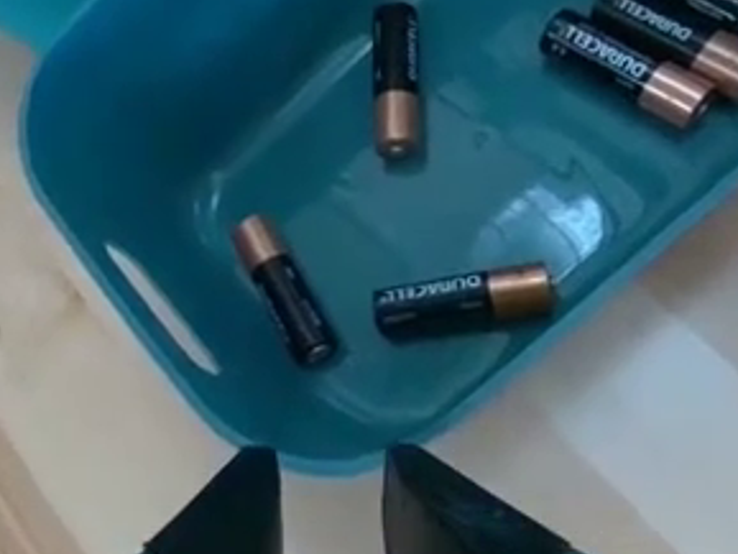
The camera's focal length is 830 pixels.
**How far back from the lens is pixel <325, 532>, in mm? No need to be exact. Just the number.**
241

**How far away from the viewer does pixel <49, 284> sit, in mm? No need to be exact. Just the number.**
289

**Camera-to-pixel <672, 389> range, in mm? No need to be exact. Just the number.**
234

**how far is pixel <397, 167> from pixel <731, 3> in real life
(in mm) No need to be exact. Just the number.**
99

